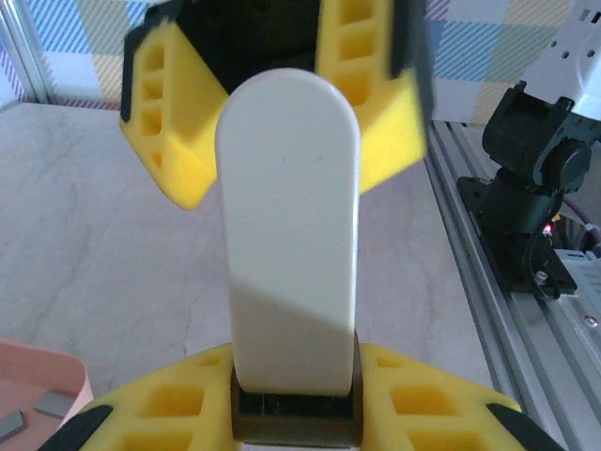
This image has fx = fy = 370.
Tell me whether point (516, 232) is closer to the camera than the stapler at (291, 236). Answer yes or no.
no

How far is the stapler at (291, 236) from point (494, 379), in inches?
Straight line: 11.3 in.

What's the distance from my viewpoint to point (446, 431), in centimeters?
About 5.7 cm.

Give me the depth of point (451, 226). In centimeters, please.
Roughly 42.7 cm from the viewpoint.

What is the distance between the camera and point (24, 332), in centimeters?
I'd estimate 29.3 cm.

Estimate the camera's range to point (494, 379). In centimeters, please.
Point (494, 379) sits about 27.9 cm away.

